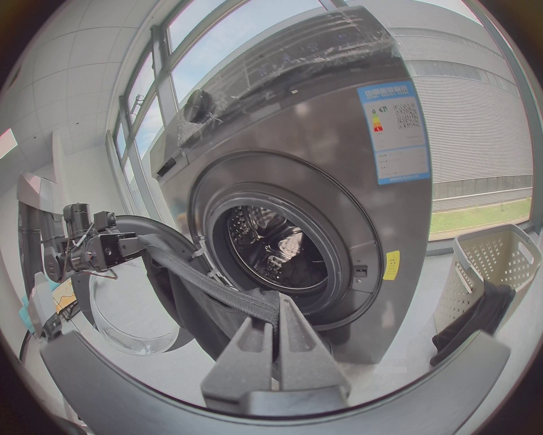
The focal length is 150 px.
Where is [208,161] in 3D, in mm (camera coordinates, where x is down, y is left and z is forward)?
(-99, 115, 243)

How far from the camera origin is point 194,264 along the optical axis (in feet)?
1.192

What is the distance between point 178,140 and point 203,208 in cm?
15.9

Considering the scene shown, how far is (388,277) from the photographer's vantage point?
0.586ft

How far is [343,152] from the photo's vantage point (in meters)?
0.148

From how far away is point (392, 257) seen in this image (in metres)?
0.166

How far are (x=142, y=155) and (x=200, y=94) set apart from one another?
2.504 m

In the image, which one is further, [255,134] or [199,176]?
[199,176]

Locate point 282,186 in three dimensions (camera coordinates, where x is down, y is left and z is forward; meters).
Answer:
(-0.044, -0.015, 0.211)

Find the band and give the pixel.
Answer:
(203, 283)

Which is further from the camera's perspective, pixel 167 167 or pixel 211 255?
pixel 211 255

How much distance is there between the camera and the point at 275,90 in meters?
0.143

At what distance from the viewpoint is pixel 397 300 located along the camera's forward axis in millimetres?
182

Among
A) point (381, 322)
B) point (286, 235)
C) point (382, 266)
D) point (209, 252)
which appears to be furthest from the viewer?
point (286, 235)

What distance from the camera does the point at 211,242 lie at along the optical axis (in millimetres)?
357

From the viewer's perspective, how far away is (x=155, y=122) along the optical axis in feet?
4.147

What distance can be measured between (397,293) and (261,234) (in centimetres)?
55.9

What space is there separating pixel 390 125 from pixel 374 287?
237mm
